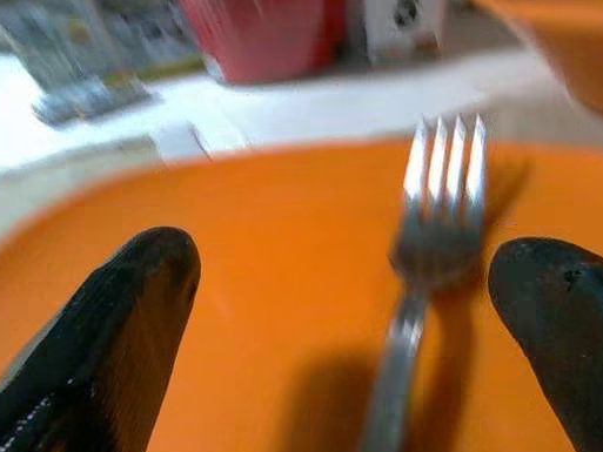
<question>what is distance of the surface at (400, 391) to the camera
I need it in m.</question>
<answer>The distance between the lens and the surface at (400, 391) is 0.104 m.</answer>
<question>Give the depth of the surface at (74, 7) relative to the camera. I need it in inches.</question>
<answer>The range from the camera to the surface at (74, 7) is 13.0 in.</answer>
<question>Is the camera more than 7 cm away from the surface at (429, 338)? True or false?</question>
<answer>True.</answer>
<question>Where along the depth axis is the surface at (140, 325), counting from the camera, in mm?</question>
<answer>The estimated depth of the surface at (140, 325) from the camera is 74 mm.</answer>
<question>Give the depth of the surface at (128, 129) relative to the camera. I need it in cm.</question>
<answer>The camera sees the surface at (128, 129) at a depth of 29.2 cm.</answer>
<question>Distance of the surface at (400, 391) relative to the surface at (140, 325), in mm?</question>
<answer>The real-world distance between the surface at (140, 325) and the surface at (400, 391) is approximately 60 mm.</answer>
